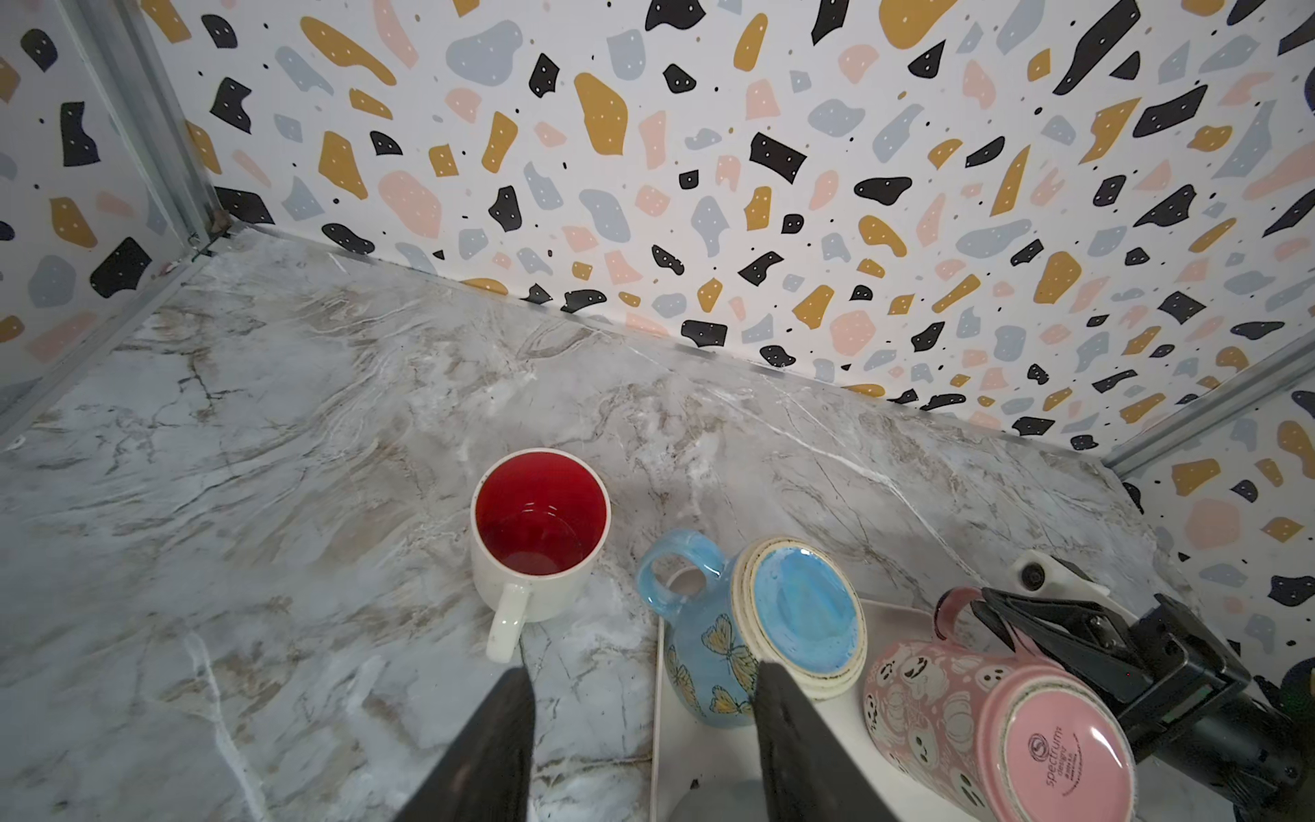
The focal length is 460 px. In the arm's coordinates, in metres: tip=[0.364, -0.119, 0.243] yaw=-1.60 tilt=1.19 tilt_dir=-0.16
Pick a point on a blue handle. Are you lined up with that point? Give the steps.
Blue handle: pixel (687, 543)
Going straight down, the gripper lands at: (531, 791)
Gap right in the picture ≈ 0.064 m
Gap up in the picture ≈ 0.106 m
Picture right, in the arm's axes = (cos(yaw), sin(yaw)) = (cos(-1.60), sin(-1.60)) = (-0.029, -1.000)
Picture up, in the arm's axes = (-sin(yaw), cos(yaw)) = (1.000, -0.029)
Move = gap right * picture right + gap up * picture up = 0.064 * (-0.029, -1.000) + 0.106 * (1.000, -0.029) = (0.104, -0.067) m
Goal = tip + move = (0.364, -0.119) + (0.104, -0.067) = (0.468, -0.186) m
Distance to move = sqrt(0.104^2 + (-0.067)^2) = 0.124 m
Lined up (within 0.02 m)? 0.124 >= 0.02, so no
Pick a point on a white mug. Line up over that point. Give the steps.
White mug: pixel (527, 597)
Going straight down, the gripper lands at: (531, 791)
Gap right in the picture ≈ -0.022 m
Gap up in the picture ≈ 0.078 m
Picture right, in the arm's axes = (cos(yaw), sin(yaw)) = (cos(-1.60), sin(-1.60)) = (-0.029, -1.000)
Picture up, in the arm's axes = (-sin(yaw), cos(yaw)) = (1.000, -0.029)
Move = gap right * picture right + gap up * picture up = -0.022 * (-0.029, -1.000) + 0.078 * (1.000, -0.029) = (0.079, 0.020) m
Goal = tip + move = (0.364, -0.119) + (0.079, 0.020) = (0.443, -0.099) m
Distance to move = sqrt(0.079^2 + 0.020^2) = 0.081 m
Lined up already (within 0.02 m)? 0.081 >= 0.02, so no
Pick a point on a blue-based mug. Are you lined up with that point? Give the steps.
Blue-based mug: pixel (774, 606)
Going straight down, the gripper lands at: (531, 791)
Gap right in the picture ≈ 0.105 m
Gap up in the picture ≈ 0.069 m
Picture right, in the arm's axes = (cos(yaw), sin(yaw)) = (cos(-1.60), sin(-1.60)) = (-0.029, -1.000)
Picture up, in the arm's axes = (-sin(yaw), cos(yaw)) = (1.000, -0.029)
Move = gap right * picture right + gap up * picture up = 0.105 * (-0.029, -1.000) + 0.069 * (1.000, -0.029) = (0.066, -0.107) m
Goal = tip + move = (0.364, -0.119) + (0.066, -0.107) = (0.430, -0.226) m
Distance to move = sqrt(0.066^2 + (-0.107)^2) = 0.126 m
Lined up (within 0.02 m)? 0.126 >= 0.02, so no
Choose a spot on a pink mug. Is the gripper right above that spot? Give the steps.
Pink mug: pixel (993, 729)
Going straight down, the gripper lands at: (531, 791)
Gap right in the picture ≈ 0.202 m
Gap up in the picture ≈ 0.016 m
Picture right, in the arm's axes = (cos(yaw), sin(yaw)) = (cos(-1.60), sin(-1.60)) = (-0.029, -1.000)
Picture up, in the arm's axes = (-sin(yaw), cos(yaw)) = (1.000, -0.029)
Move = gap right * picture right + gap up * picture up = 0.202 * (-0.029, -1.000) + 0.016 * (1.000, -0.029) = (0.010, -0.202) m
Goal = tip + move = (0.364, -0.119) + (0.010, -0.202) = (0.374, -0.321) m
Distance to move = sqrt(0.010^2 + (-0.202)^2) = 0.202 m
Lined up (within 0.02 m)? 0.202 >= 0.02, so no
